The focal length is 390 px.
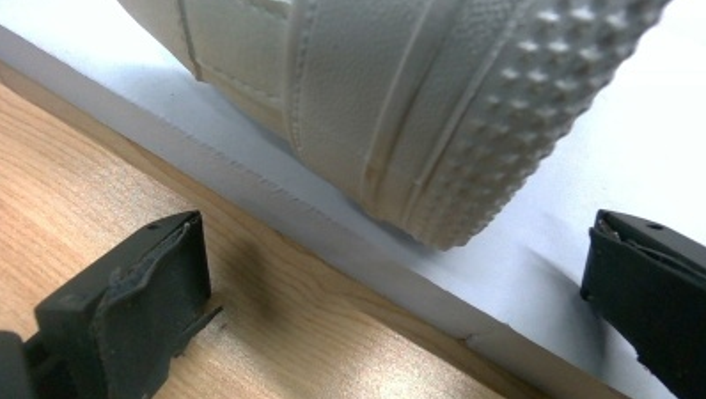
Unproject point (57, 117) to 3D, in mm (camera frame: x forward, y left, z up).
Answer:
(122, 93, 26)

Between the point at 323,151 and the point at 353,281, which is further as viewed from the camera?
the point at 353,281

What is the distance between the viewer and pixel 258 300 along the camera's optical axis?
0.328 ft

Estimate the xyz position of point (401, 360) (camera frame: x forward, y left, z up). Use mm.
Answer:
(97, -12, -41)

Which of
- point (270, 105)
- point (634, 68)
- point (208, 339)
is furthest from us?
point (634, 68)

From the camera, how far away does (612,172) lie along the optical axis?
0.127 meters

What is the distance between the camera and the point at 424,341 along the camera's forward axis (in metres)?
0.101

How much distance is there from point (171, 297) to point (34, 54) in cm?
9.6

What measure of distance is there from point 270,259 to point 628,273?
0.271ft

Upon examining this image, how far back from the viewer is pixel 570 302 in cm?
9.4

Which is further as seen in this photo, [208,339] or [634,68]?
[634,68]

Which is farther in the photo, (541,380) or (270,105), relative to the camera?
(541,380)

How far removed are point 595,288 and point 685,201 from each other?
0.071 metres

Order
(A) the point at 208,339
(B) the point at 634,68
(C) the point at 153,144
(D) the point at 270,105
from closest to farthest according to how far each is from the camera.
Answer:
(D) the point at 270,105 < (A) the point at 208,339 < (C) the point at 153,144 < (B) the point at 634,68

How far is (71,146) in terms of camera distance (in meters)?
0.117

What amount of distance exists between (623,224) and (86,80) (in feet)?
0.458

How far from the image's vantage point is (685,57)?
197 mm

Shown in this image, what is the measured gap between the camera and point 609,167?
5.06 inches

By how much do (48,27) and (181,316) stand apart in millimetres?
104

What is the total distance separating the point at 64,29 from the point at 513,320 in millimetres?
150

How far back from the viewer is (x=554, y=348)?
8.6 centimetres

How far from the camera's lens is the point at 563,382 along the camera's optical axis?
0.090m

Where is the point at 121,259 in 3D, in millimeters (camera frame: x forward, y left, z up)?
(64, 38, -10)
